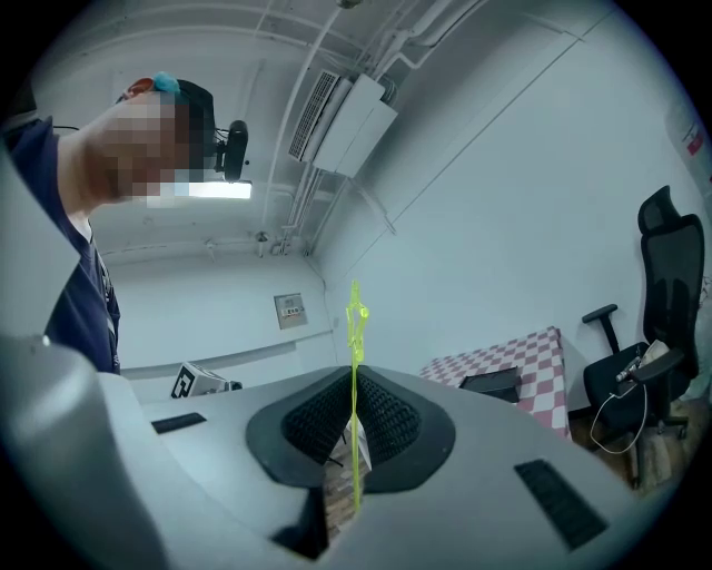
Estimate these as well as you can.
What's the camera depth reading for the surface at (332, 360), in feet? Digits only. 8.7
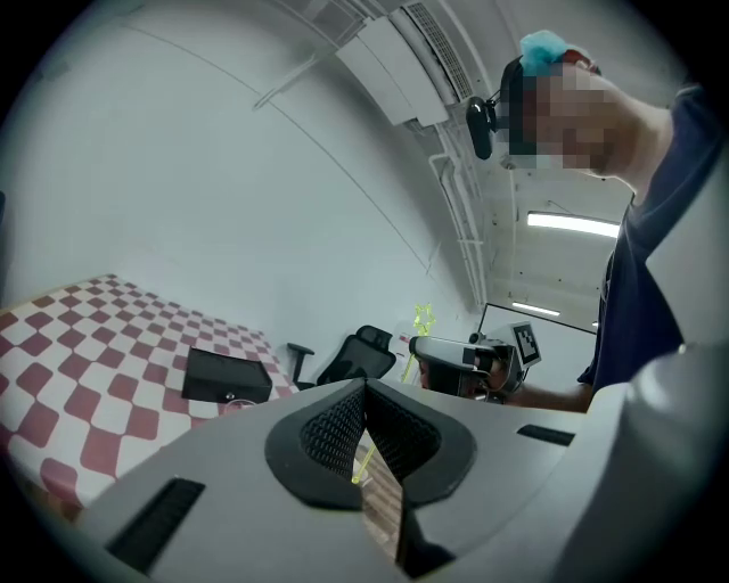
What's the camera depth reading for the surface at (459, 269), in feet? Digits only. 10.8
